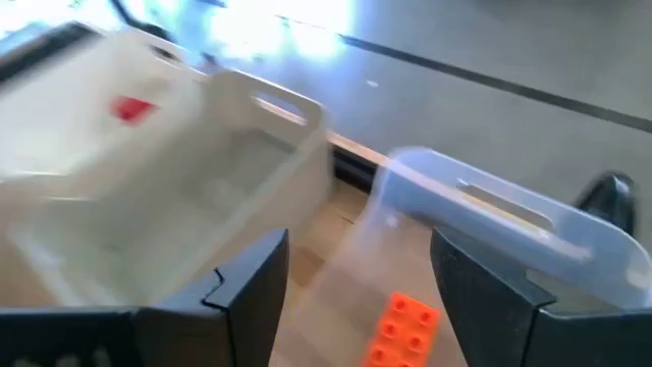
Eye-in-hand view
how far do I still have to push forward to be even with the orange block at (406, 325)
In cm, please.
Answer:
5.7 centimetres.
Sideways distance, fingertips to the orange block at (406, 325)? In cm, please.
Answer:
Right by 3.3 centimetres.
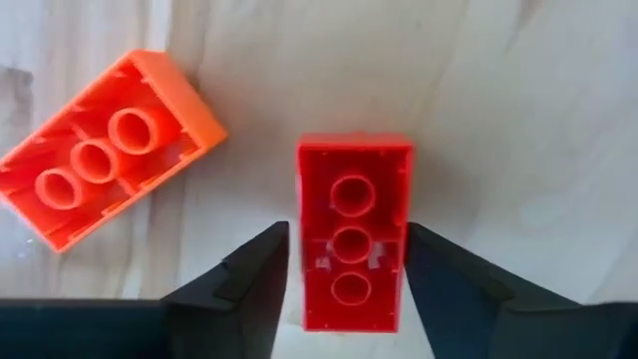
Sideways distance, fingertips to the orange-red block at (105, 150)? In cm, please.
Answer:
Left by 7.3 centimetres.
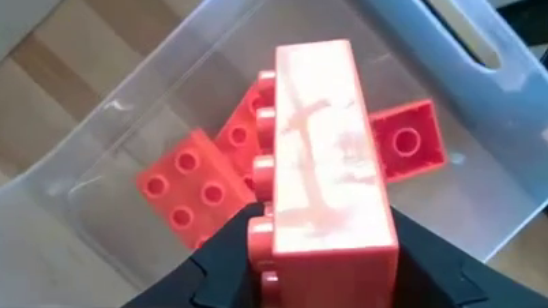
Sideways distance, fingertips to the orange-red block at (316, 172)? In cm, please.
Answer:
Left by 0.3 centimetres.
